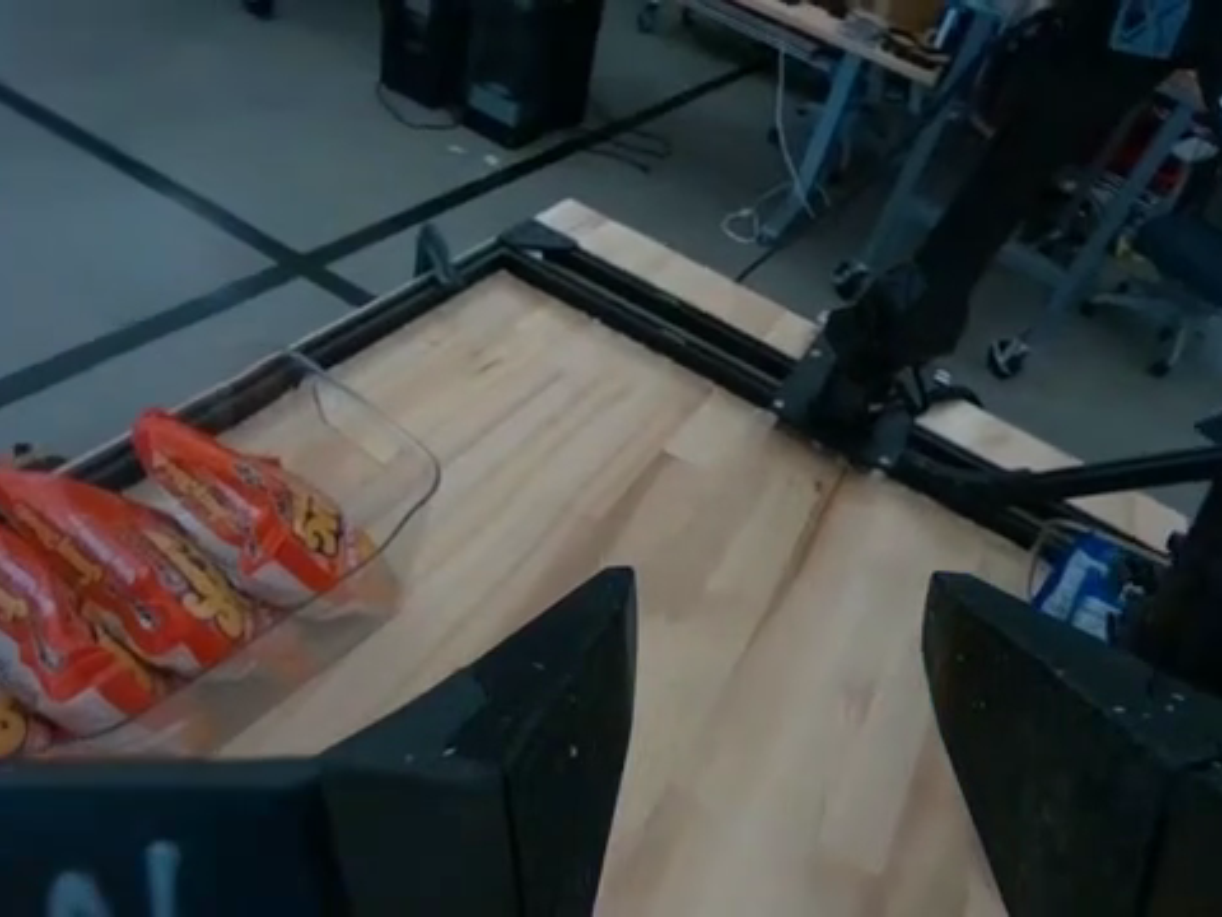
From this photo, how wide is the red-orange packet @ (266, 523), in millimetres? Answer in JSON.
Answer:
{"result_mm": 58}
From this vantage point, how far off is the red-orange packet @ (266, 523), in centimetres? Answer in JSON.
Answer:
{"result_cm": 42.4}
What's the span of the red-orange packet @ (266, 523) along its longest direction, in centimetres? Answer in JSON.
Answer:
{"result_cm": 14.2}
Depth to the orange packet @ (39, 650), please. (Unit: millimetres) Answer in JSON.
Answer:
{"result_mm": 328}
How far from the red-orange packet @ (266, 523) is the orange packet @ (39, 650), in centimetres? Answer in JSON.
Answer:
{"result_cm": 11.3}
